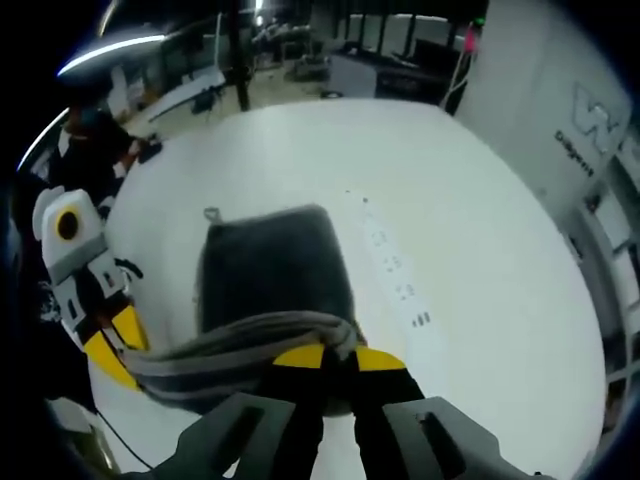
(1) What is the true 3D distance from the towel at pixel column 270, row 275 to the surface at column 238, row 134?
Solution: approx 0.431 m
(2) depth from camera for the worktop at pixel column 480, row 260
Solution: 0.291 m.
(3) Hey, which is nearer the camera, the surface at column 238, row 134 or the towel at pixel column 270, row 275?
Solution: The towel at pixel column 270, row 275 is nearer.
(4) Work out which of the surface at column 343, row 235 and the surface at column 502, row 176 is closer to the camera.
Solution: The surface at column 343, row 235 is in front.
(5) I need to know which is nearer the camera, the surface at column 313, row 93 or the surface at column 412, row 246.
Solution: I'd say the surface at column 412, row 246.
(6) How far away from the viewer does the surface at column 459, row 334 sit?
Solution: 0.228 m from the camera.
